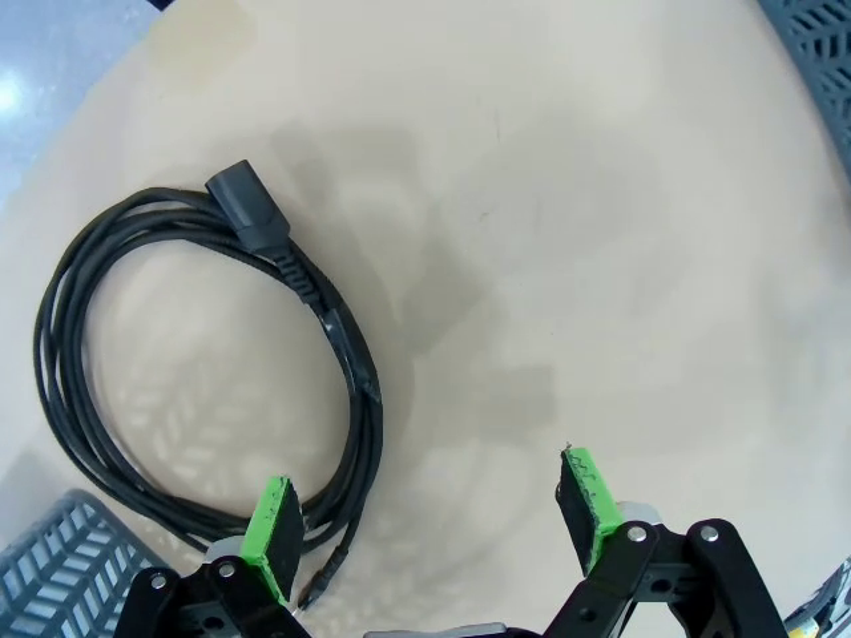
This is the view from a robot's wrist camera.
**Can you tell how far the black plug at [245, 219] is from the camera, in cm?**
15.2

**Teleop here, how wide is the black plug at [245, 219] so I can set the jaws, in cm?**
1.7

